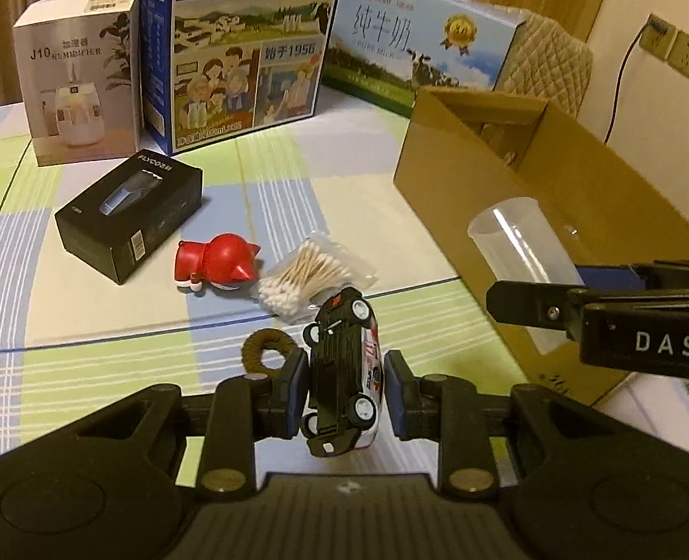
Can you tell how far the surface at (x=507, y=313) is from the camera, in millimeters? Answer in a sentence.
In camera coordinates, the surface at (x=507, y=313) has a depth of 177 mm.
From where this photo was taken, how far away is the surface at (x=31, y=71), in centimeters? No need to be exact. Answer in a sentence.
The surface at (x=31, y=71) appears at a camera distance of 31 cm.
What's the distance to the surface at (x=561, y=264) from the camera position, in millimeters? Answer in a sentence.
From where the picture was taken, the surface at (x=561, y=264) is about 187 mm away.
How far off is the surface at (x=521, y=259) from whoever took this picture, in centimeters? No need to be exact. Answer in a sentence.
Looking through the camera, the surface at (x=521, y=259) is about 18 cm away.
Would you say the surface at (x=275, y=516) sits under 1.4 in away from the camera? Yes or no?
No.
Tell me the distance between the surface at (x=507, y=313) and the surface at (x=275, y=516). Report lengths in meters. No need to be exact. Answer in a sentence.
In the real scene, the surface at (x=507, y=313) and the surface at (x=275, y=516) are separated by 0.15 m, point to point.
